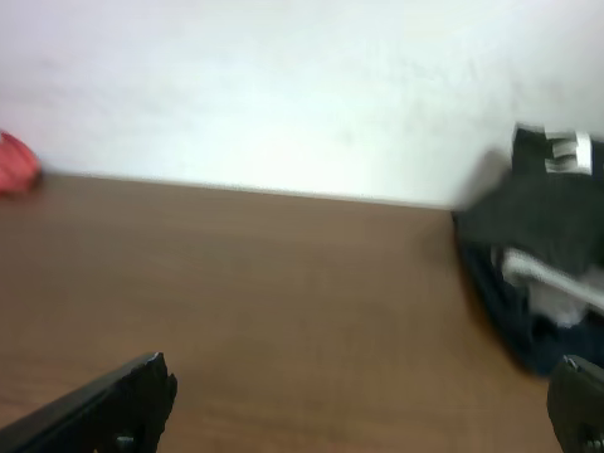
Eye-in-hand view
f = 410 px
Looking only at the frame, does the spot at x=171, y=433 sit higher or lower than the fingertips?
Lower.
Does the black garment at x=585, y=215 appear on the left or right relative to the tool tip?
Right.
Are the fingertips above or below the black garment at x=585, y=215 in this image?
Below.
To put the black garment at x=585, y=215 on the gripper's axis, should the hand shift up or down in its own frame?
Down.
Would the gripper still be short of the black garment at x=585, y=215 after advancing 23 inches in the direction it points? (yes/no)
No.
